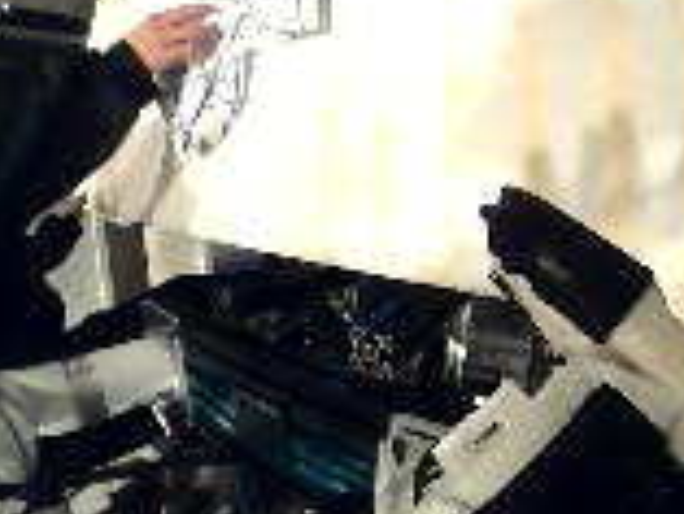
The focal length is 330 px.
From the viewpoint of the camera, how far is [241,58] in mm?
391

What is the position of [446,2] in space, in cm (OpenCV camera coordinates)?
(9.1, -23.1, 23.9)

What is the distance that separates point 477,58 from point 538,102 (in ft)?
0.21

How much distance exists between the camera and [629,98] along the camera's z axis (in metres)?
0.17

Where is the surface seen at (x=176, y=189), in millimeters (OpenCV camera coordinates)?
(-293, -115, 543)

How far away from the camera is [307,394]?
330 mm

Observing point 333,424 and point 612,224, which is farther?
point 333,424

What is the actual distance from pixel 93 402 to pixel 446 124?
1.770ft

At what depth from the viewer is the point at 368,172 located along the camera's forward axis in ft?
1.01

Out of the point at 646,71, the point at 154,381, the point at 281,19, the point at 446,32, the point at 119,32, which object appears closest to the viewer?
the point at 646,71

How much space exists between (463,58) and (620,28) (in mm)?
133

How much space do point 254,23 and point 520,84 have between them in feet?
1.12

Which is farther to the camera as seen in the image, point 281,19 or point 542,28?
point 281,19

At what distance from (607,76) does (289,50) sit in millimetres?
338

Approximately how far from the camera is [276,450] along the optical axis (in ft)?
1.17

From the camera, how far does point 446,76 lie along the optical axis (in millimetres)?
251

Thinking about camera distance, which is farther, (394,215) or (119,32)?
(119,32)

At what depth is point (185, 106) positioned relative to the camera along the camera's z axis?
434 millimetres

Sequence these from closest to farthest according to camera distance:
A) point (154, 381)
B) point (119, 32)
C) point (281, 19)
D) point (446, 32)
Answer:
point (446, 32) → point (281, 19) → point (154, 381) → point (119, 32)

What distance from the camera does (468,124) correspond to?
246 millimetres

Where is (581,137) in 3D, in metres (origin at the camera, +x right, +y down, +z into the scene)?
(0.174, -0.087, 0.194)

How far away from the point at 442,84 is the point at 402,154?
0.233 ft

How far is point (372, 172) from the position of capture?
30.5cm
